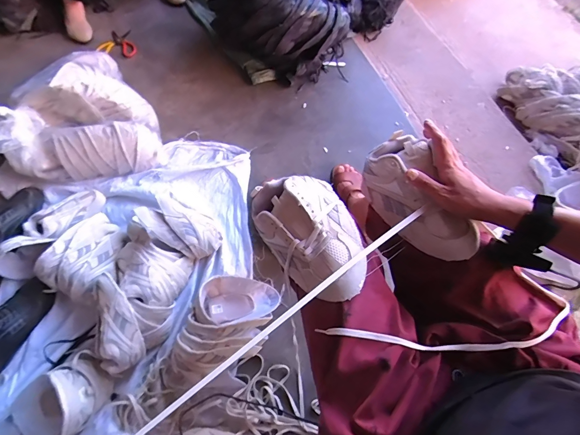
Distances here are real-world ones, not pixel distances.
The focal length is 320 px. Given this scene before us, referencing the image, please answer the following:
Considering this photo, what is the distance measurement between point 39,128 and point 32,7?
0.727 m

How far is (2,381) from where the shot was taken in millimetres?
769

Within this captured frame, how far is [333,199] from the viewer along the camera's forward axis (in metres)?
0.485

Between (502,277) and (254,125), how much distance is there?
92.2 centimetres

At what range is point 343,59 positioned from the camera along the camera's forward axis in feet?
4.027

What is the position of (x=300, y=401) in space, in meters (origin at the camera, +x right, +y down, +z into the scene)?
(0.026, 0.442, 0.775)

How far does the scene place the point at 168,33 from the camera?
1312 millimetres

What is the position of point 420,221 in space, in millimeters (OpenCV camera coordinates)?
(191, 5, 471)

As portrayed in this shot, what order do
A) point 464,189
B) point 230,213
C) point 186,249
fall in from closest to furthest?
1. point 464,189
2. point 186,249
3. point 230,213

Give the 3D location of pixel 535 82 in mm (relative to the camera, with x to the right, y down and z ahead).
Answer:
(808, -445, 1059)

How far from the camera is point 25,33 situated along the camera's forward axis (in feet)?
4.143

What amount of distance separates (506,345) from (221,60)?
4.133 feet

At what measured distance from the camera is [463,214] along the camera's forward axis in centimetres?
43.5

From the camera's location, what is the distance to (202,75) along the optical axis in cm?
122.5

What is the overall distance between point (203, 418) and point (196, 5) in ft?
5.037

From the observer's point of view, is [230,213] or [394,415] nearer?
[394,415]

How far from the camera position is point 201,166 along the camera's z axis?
103.9 cm

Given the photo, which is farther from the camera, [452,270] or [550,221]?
[452,270]

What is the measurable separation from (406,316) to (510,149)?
92.4cm

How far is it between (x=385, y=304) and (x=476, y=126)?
37.65 inches

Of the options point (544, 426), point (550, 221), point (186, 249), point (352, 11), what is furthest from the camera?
point (352, 11)

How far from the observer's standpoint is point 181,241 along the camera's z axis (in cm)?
83.6

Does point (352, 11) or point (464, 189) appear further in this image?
point (352, 11)
